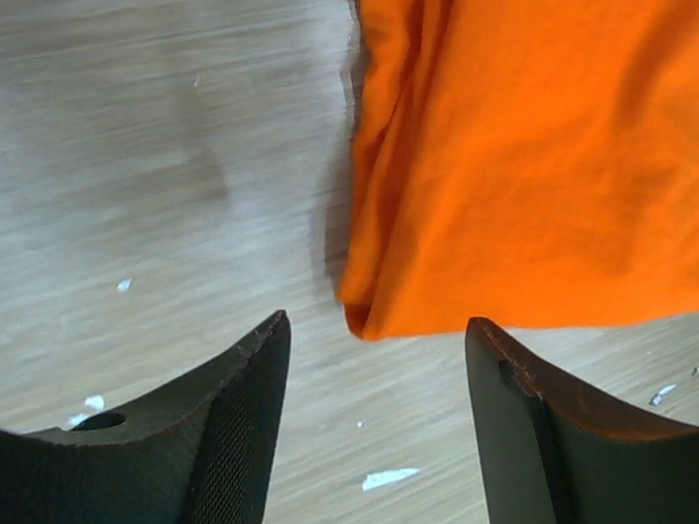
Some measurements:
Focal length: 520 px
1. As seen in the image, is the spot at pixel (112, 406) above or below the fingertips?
below
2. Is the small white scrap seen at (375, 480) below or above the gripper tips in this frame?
below
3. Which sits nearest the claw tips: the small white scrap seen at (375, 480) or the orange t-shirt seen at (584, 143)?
orange t-shirt
